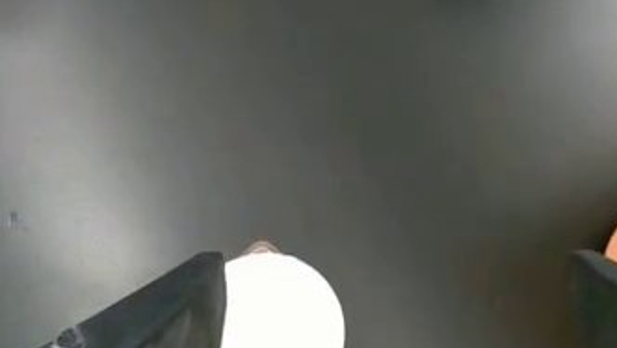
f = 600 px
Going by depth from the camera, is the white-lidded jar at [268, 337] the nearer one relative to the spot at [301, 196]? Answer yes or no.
Yes
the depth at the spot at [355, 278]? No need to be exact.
285 millimeters
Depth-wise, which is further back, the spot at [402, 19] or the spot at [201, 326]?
The spot at [402, 19]
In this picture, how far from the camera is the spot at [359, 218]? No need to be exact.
290 millimeters
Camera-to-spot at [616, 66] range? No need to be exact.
323 millimeters
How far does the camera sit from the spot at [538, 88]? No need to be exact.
314 millimeters
